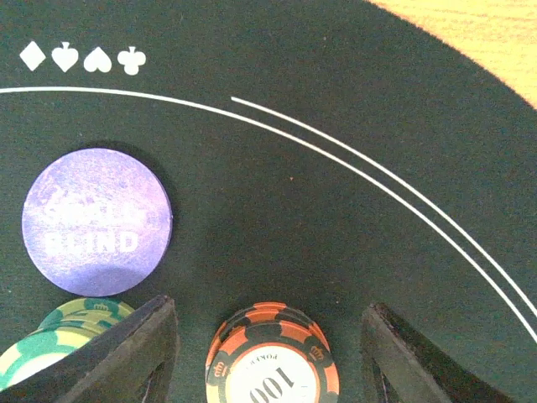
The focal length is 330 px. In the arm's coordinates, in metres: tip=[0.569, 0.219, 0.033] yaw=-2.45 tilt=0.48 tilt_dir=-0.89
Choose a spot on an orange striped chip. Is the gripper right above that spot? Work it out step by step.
Orange striped chip: pixel (270, 362)
Going straight down, the gripper lands at: (272, 313)
Gap right in the picture ≈ 0.000 m
Gap up in the picture ≈ -0.014 m
Picture right, in the arm's axes = (cos(yaw), sin(yaw)) = (cos(-2.45), sin(-2.45)) = (-0.770, -0.638)
Picture up, in the arm's axes = (-sin(yaw), cos(yaw)) = (0.638, -0.770)
Move = gap right · picture right + gap up · picture up = 0.000 · (-0.770, -0.638) + (-0.014) · (0.638, -0.770) = (-0.009, 0.011) m
New position = tip + move = (0.569, 0.219) + (-0.009, 0.011) = (0.560, 0.230) m
Distance to move = √((-0.009)² + 0.011²) = 0.014 m
Lined up (within 0.02 m)? 0.014 < 0.02, so yes
